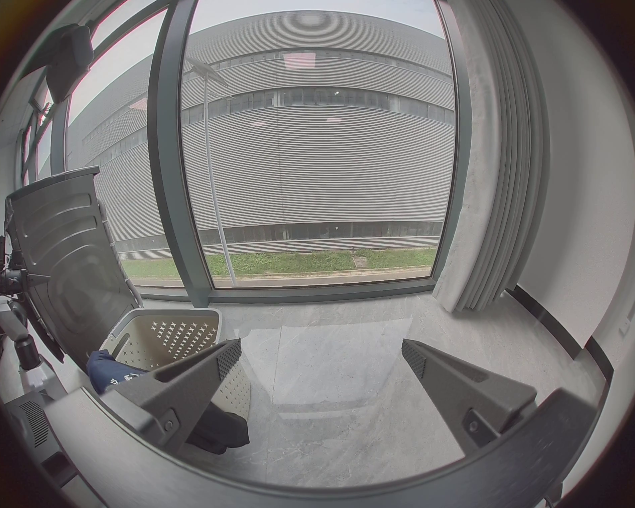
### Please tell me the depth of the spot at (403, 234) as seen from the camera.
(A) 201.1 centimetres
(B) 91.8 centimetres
B

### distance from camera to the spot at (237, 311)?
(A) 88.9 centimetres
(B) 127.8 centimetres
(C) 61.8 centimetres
A

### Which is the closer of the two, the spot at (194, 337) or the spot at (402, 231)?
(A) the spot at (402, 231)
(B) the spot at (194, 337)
B

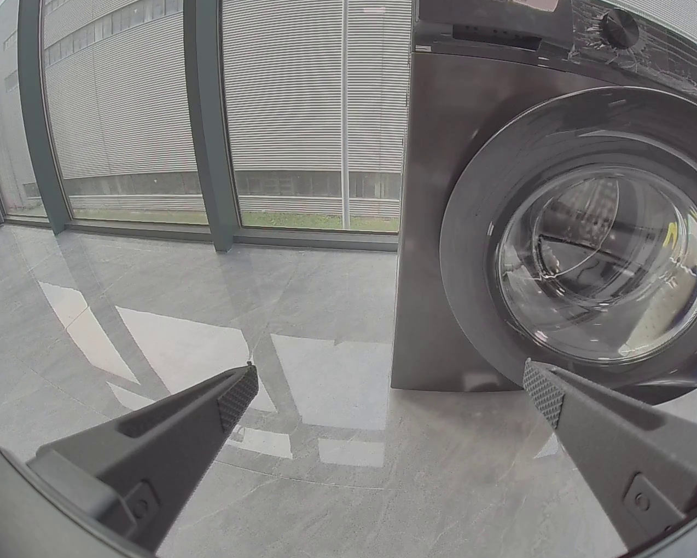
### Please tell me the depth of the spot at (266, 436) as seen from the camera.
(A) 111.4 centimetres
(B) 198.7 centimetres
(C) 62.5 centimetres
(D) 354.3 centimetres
C

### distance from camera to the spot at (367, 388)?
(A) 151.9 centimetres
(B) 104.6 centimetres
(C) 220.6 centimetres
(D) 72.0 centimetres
D

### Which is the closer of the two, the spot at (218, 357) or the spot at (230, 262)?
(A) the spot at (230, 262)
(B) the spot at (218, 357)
B

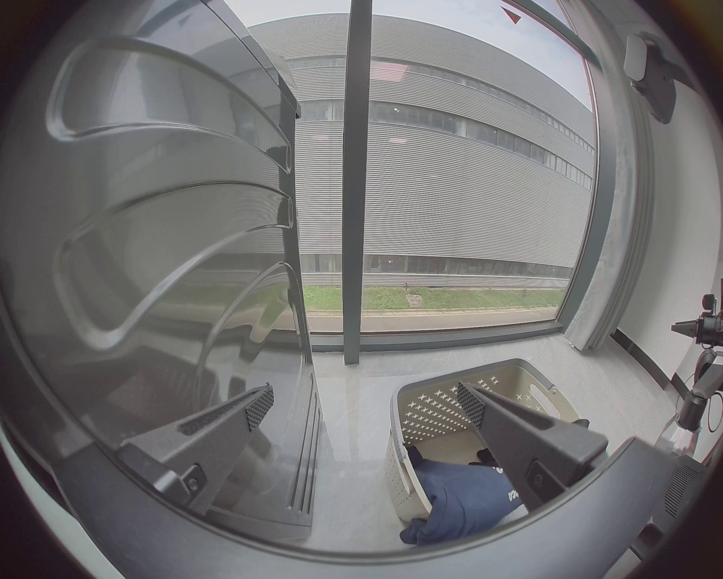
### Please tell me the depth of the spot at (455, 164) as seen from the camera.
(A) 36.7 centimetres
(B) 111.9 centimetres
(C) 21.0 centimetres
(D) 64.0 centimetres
D

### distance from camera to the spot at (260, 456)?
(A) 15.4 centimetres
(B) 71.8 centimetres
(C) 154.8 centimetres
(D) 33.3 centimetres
A

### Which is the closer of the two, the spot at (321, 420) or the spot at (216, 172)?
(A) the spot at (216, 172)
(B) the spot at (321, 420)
A

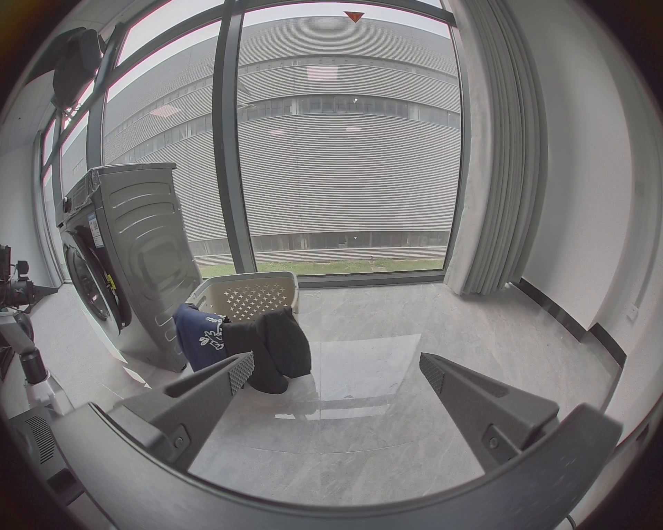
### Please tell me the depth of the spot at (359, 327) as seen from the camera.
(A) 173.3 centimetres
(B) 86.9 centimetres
B

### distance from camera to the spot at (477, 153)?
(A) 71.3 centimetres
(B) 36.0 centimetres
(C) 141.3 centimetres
A

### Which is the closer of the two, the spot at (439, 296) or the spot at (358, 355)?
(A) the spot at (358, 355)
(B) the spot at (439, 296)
A

